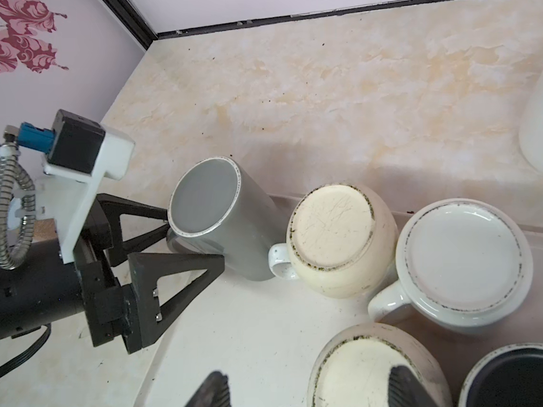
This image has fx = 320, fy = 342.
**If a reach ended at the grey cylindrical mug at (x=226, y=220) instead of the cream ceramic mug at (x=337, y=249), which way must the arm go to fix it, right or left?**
right

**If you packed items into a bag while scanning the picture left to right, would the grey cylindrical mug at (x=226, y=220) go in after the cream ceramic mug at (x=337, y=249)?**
no

